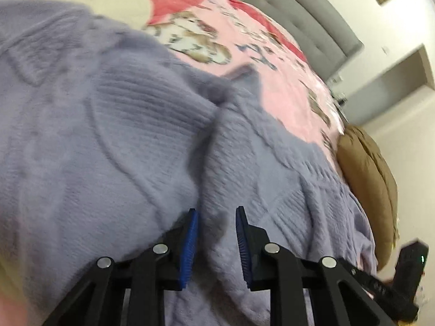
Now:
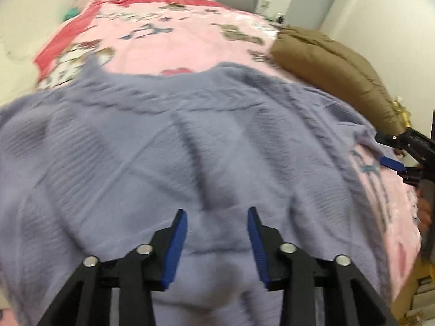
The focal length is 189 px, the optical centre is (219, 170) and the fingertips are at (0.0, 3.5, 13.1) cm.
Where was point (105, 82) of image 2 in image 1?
[264, 114]
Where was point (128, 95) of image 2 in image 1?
[278, 140]
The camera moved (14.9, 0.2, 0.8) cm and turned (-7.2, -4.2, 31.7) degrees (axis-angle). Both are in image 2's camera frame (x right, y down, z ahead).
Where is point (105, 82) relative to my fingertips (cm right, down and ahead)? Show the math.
Same point in image 1: (264, 114)
Lens distortion: too large to triangulate
Estimated depth ≈ 17.6 cm
Right of the camera ≈ -13.5 cm
Down from the camera ≈ -10.4 cm
From the fingertips = (right, down, depth) - fingertips = (-13.5, -10.4, 17.6) - (0.0, 3.5, 13.1) = (-13.5, -13.9, 4.5) cm
Between the fingers? no
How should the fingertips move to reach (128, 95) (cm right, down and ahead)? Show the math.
Same point in image 1: (278, 140)
Lens distortion: too large to triangulate
Estimated depth ≈ 19.6 cm
Right of the camera ≈ -11.0 cm
Down from the camera ≈ -9.1 cm
From the fingertips = (right, down, depth) - fingertips = (-11.0, -9.1, 19.6) - (0.0, 3.5, 13.1) = (-11.0, -12.6, 6.5) cm
Between the fingers? no
